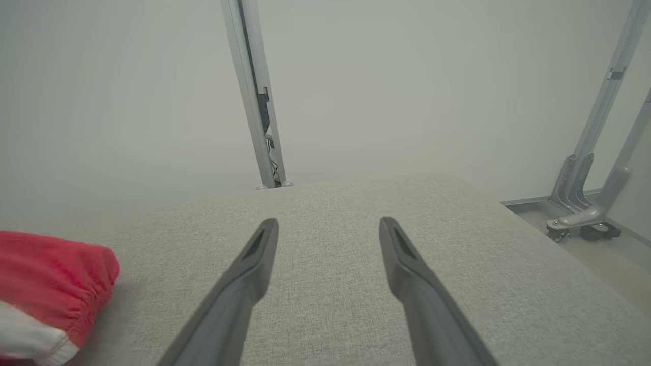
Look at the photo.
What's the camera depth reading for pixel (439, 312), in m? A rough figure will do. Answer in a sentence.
Pixel (439, 312) sits about 0.06 metres away.
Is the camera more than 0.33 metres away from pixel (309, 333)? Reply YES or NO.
NO
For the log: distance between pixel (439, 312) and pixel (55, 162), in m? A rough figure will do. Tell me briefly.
0.93 metres
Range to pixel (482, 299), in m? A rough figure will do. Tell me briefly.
0.21 metres or so.
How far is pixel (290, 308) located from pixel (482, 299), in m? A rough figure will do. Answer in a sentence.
The distance is about 0.17 metres.
